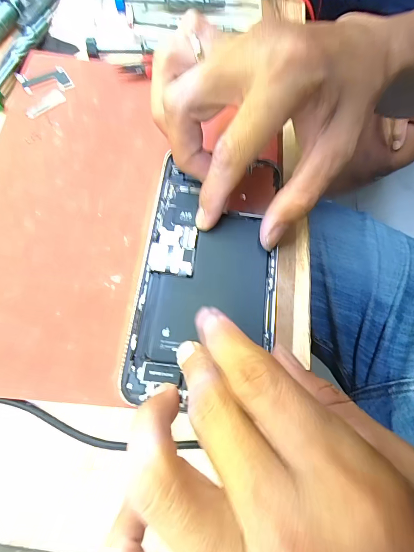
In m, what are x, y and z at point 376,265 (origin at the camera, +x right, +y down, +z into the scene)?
(0.194, -0.013, 0.344)

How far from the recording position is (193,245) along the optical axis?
179 mm

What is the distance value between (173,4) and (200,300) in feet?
0.894

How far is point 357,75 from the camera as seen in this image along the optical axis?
0.144 meters

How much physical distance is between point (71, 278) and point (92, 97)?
5.67 inches

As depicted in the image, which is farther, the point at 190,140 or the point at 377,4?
the point at 377,4

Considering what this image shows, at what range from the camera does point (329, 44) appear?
135 millimetres

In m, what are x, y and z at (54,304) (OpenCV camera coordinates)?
(-0.085, 0.016, 0.166)

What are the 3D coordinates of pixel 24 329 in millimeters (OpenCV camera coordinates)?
(-98, 28, 161)

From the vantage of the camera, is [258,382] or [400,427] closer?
[258,382]

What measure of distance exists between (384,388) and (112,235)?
316mm

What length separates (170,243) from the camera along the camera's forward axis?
0.177 m

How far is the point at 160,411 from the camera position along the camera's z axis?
4.29 inches

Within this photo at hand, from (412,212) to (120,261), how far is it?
1448mm

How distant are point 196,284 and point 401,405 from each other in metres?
0.263

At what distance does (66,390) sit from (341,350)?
0.320 meters

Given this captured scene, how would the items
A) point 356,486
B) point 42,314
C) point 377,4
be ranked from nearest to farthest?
point 356,486
point 42,314
point 377,4

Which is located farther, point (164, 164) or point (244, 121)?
point (164, 164)

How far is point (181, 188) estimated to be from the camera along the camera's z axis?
190mm

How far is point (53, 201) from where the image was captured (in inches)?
7.47

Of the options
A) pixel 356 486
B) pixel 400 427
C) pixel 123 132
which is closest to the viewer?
pixel 356 486

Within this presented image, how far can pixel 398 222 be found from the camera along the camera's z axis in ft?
4.241

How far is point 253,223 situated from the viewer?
184 mm
